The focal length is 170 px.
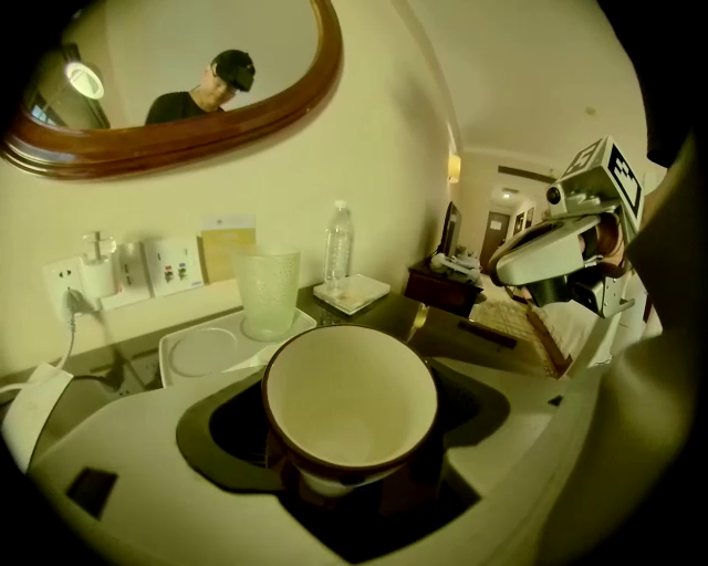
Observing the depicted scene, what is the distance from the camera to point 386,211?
679 mm

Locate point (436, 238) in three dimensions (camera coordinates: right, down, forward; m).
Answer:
(0.978, -0.477, 1.725)

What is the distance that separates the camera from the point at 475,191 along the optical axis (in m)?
2.75

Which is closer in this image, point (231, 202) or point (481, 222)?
point (231, 202)

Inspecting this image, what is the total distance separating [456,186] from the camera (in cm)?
221.4

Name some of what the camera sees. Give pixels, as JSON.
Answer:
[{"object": "cup", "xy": [351, 398]}]

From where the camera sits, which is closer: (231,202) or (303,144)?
(231,202)

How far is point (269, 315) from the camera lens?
0.577 ft

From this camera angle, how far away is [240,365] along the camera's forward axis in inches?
5.44

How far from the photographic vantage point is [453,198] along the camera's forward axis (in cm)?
213.2

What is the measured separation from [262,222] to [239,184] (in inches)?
3.41

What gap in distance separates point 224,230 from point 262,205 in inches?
3.54

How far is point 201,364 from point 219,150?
29.9cm

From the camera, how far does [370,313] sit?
339mm

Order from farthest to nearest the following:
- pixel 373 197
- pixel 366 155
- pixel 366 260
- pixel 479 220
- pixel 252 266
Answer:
pixel 479 220 > pixel 366 260 > pixel 373 197 > pixel 366 155 > pixel 252 266

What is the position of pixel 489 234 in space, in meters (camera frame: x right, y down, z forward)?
(3.221, -1.051, 3.116)

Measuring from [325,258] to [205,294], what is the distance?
0.30 metres

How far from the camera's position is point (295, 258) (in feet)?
0.58
